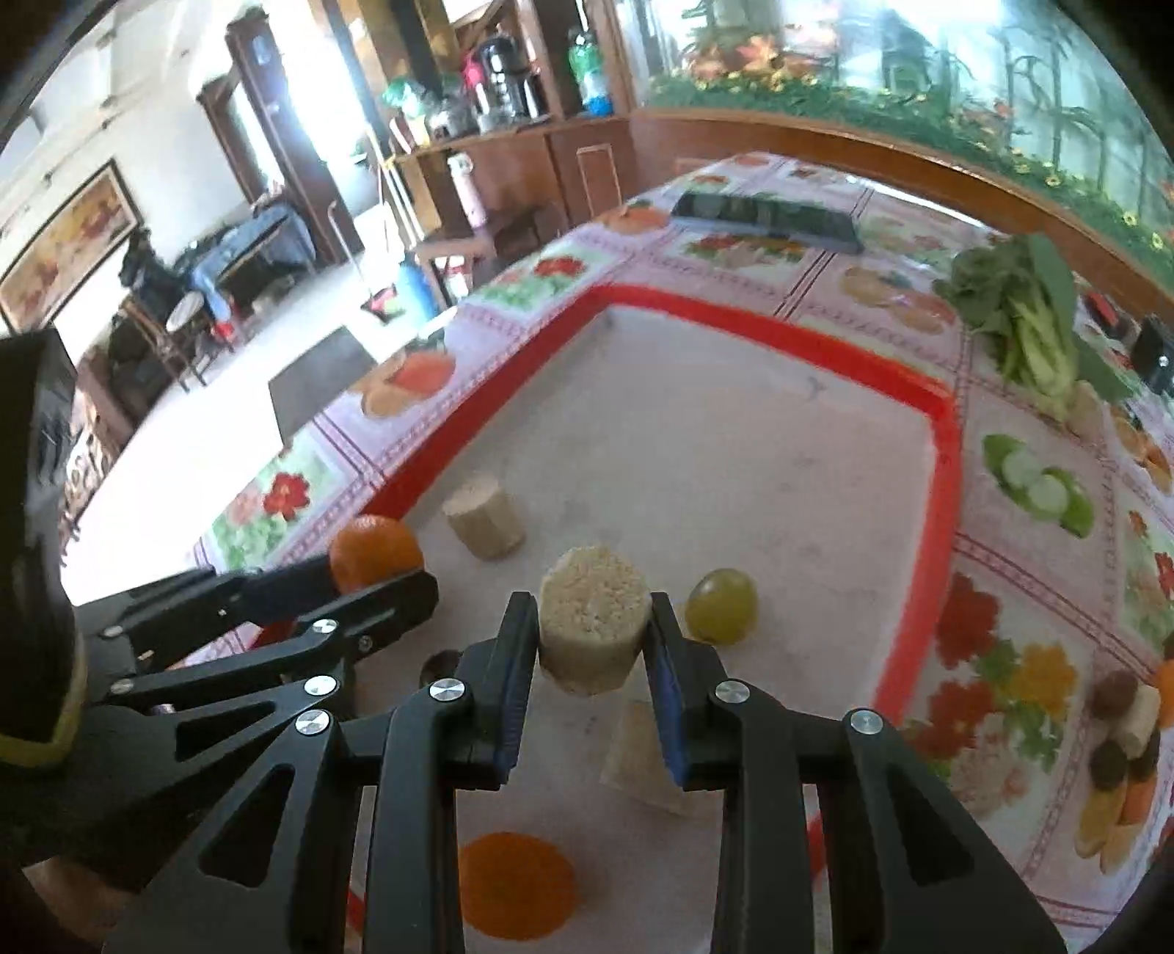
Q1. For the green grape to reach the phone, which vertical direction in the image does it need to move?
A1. up

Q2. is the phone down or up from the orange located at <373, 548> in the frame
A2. up

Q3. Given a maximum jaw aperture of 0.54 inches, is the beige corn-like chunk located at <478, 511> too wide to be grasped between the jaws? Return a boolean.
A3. true

